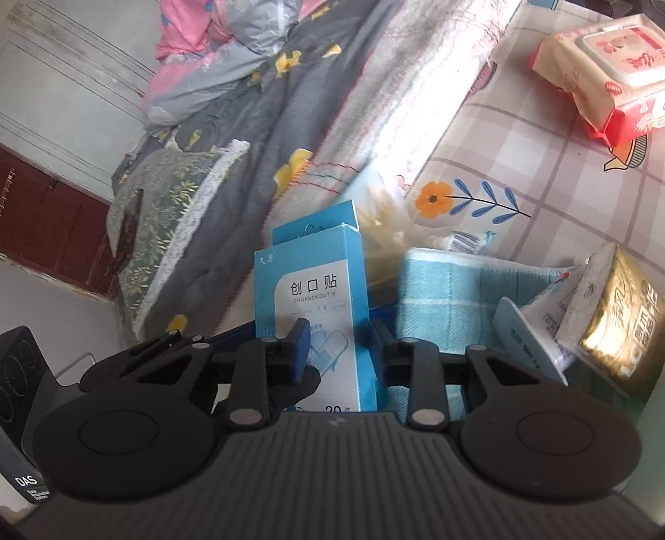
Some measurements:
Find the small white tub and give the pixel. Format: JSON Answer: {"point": null}
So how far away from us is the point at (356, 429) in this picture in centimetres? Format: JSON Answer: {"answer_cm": 5.5}
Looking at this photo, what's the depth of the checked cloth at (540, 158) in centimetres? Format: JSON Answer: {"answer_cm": 21.2}
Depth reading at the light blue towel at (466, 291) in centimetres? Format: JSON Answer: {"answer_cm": 17.7}
